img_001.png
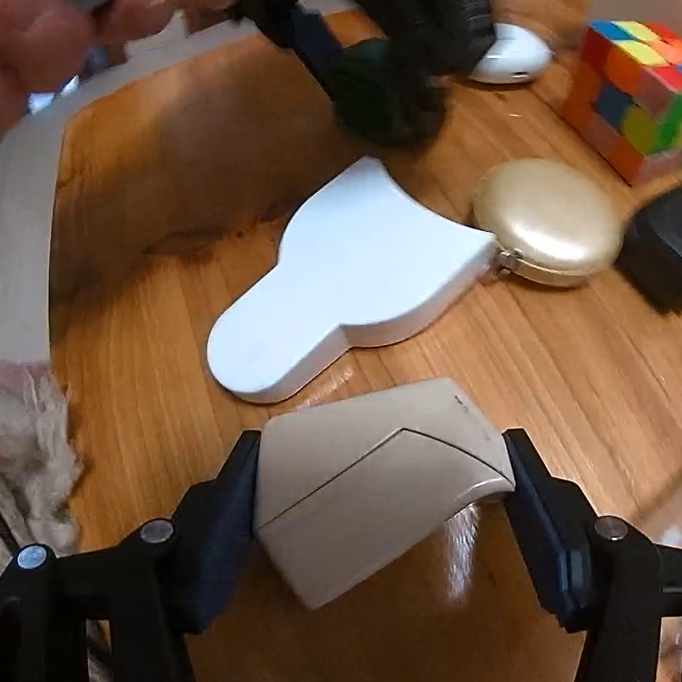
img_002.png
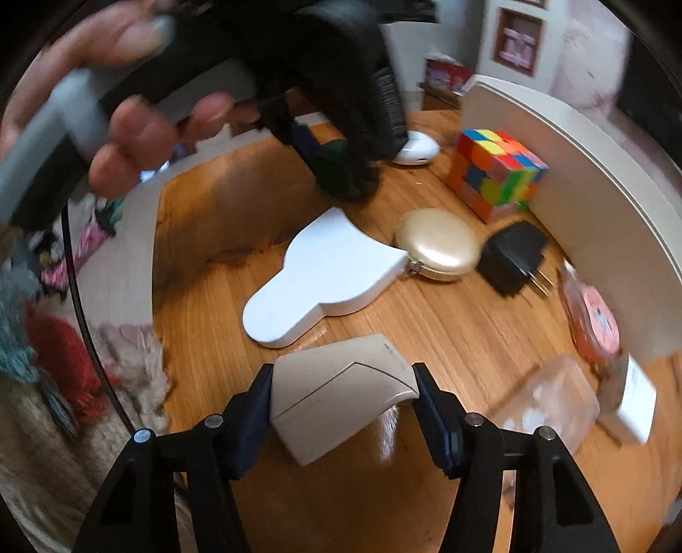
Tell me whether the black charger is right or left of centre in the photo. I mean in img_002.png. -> right
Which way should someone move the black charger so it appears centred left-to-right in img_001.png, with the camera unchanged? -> left
